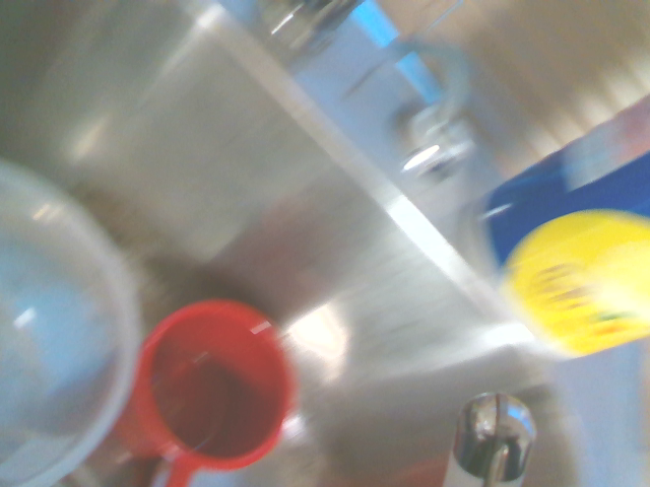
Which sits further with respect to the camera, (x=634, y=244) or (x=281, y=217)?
(x=281, y=217)

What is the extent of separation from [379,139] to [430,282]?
0.079 m

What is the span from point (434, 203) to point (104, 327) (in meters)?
0.178

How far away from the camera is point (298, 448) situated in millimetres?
392

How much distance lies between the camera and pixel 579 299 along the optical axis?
0.944 ft

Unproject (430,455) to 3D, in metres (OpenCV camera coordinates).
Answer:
(0.062, 0.130, 0.371)

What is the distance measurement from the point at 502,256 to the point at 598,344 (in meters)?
0.061

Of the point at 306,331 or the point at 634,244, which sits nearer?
the point at 634,244

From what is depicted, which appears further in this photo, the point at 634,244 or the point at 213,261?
the point at 213,261

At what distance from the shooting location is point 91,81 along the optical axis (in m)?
0.305

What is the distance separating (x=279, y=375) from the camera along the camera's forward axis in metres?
0.344

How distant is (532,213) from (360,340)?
4.83 inches

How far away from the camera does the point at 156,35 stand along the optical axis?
28.6 centimetres

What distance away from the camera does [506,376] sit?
1.073ft

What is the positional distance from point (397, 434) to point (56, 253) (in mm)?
221

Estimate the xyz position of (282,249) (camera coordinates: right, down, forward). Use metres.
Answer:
(-0.024, 0.006, 0.345)

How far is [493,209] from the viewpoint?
33.1 cm

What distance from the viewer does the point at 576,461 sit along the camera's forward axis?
1.004ft

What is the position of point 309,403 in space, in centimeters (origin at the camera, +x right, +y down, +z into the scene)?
(-1.1, 10.5, 39.3)

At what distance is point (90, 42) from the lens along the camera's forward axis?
11.48 inches

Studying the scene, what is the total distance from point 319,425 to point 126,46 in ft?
0.828
